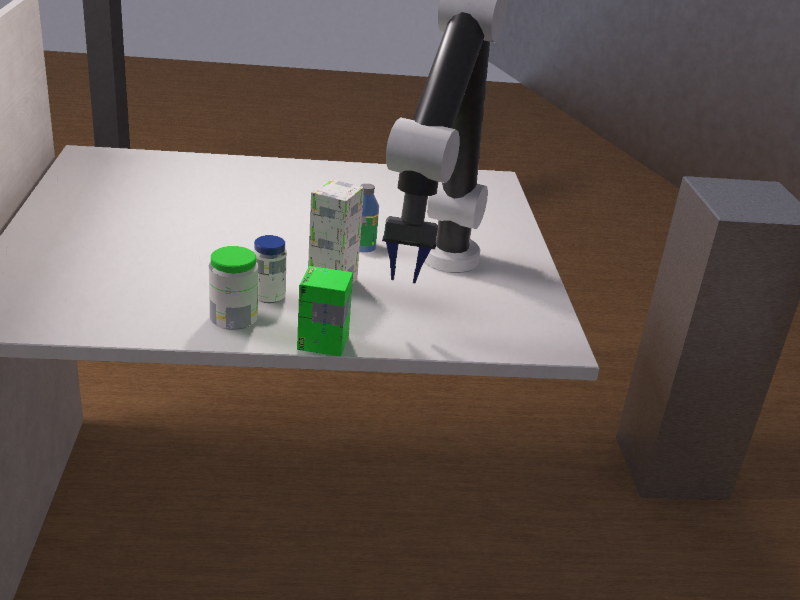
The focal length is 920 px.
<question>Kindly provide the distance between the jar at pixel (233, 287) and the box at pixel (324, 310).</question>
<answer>0.17 metres</answer>
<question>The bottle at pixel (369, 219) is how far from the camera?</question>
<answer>About 1.91 metres.</answer>
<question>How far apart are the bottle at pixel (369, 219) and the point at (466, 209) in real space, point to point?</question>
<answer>roughly 0.21 metres</answer>
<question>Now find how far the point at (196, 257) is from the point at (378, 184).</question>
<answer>Roughly 0.58 metres in a straight line.</answer>
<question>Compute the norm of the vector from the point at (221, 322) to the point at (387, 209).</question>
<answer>Roughly 0.65 metres in a straight line.</answer>
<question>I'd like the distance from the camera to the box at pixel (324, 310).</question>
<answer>Estimated at 1.56 metres.</answer>
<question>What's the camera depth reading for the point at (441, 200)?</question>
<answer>1.85 metres or so.</answer>
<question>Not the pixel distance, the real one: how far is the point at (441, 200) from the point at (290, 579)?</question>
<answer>Around 1.07 metres.</answer>
